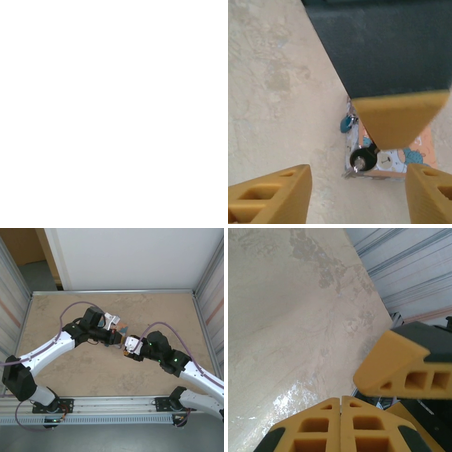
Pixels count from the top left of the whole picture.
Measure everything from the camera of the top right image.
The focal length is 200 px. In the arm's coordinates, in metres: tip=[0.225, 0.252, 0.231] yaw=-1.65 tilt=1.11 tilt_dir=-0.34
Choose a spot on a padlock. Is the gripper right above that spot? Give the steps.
Padlock: at (346, 124)
Where the gripper would land: (283, 209)
Offset right in the image ≈ 0.072 m
Offset up in the image ≈ 0.129 m
Image right, in the arm's axes = (cos(yaw), sin(yaw)) = (cos(-1.65), sin(-1.65)) = (-0.079, -0.997)
Image up, in the arm's axes = (-sin(yaw), cos(yaw)) = (0.997, -0.079)
Move = offset right * image right + offset up * image up = 0.072 * (-0.079, -0.997) + 0.129 * (0.997, -0.079) = (0.123, -0.082) m
Target = tip + move = (0.225, 0.252) + (0.123, -0.082) = (0.348, 0.170) m
Length of the move = sqrt(0.123^2 + (-0.082)^2) = 0.148 m
Lined up (within 0.02 m)? 0.148 >= 0.02, so no
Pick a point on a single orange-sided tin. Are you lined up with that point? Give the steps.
Single orange-sided tin: at (419, 152)
Where the gripper would land: (283, 209)
Offset right in the image ≈ 0.176 m
Offset up in the image ≈ 0.081 m
Image right, in the arm's axes = (cos(yaw), sin(yaw)) = (cos(-1.65), sin(-1.65)) = (-0.079, -0.997)
Image up, in the arm's axes = (-sin(yaw), cos(yaw)) = (0.997, -0.079)
Move = offset right * image right + offset up * image up = 0.176 * (-0.079, -0.997) + 0.081 * (0.997, -0.079) = (0.067, -0.182) m
Target = tip + move = (0.225, 0.252) + (0.067, -0.182) = (0.292, 0.070) m
Length of the move = sqrt(0.067^2 + (-0.182)^2) = 0.194 m
Lined up (within 0.02 m)? 0.194 >= 0.02, so no
